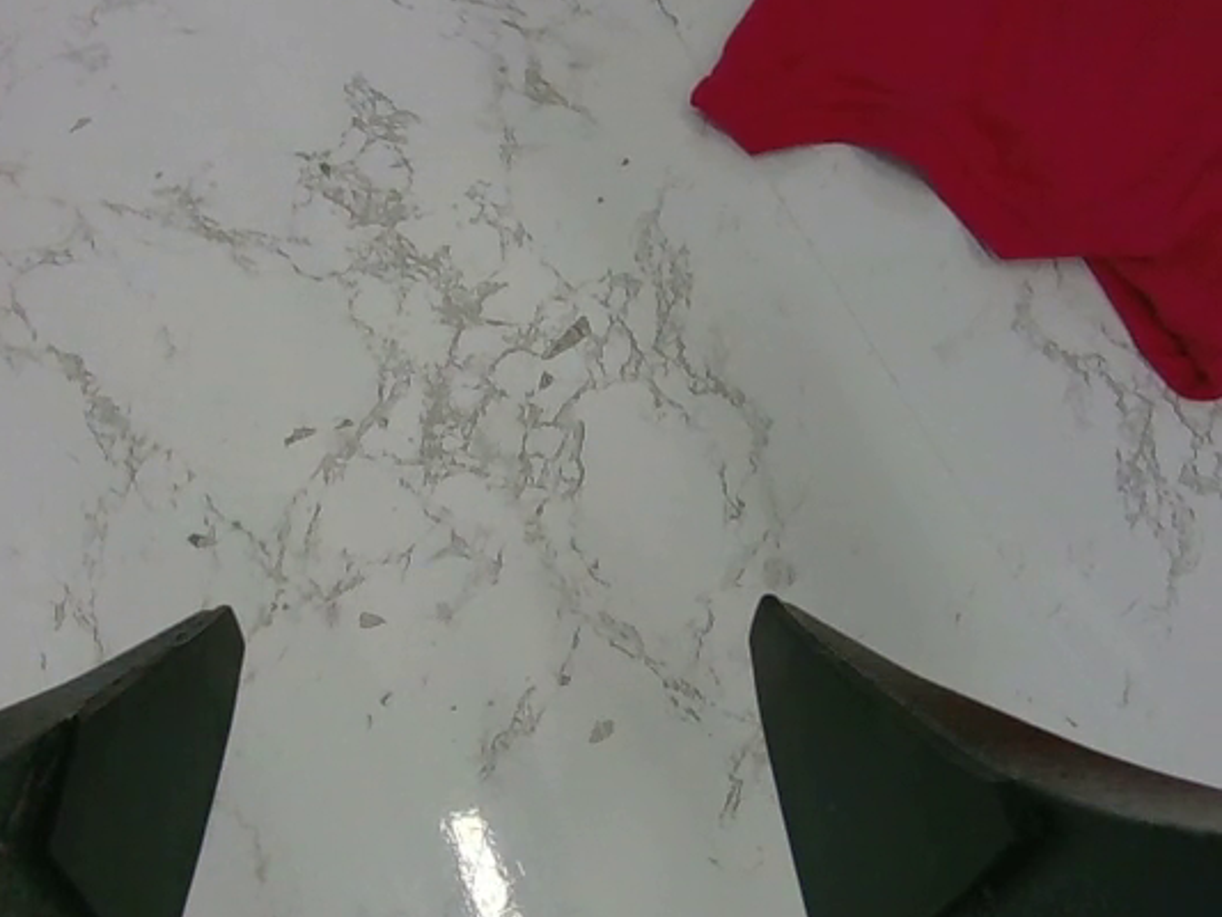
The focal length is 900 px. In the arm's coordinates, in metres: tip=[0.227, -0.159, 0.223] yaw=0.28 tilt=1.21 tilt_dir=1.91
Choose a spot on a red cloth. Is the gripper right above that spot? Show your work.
Red cloth: pixel (1051, 90)
Where the gripper would land: (577, 739)
Offset right in the picture ≈ 0.209 m
Offset up in the picture ≈ 0.259 m
Picture right, in the arm's axes = (cos(yaw), sin(yaw)) = (cos(0.28), sin(0.28)) = (0.961, 0.276)
Picture up, in the arm's axes = (-sin(yaw), cos(yaw)) = (-0.276, 0.961)
Move = offset right × picture right + offset up × picture up = 0.209 × (0.961, 0.276) + 0.259 × (-0.276, 0.961) = (0.129, 0.307) m
New position = tip + move = (0.227, -0.159) + (0.129, 0.307) = (0.356, 0.148) m
Length of the move = √(0.129² + 0.307²) = 0.333 m
Lined up (within 0.02 m)? 0.333 ≥ 0.02, so no
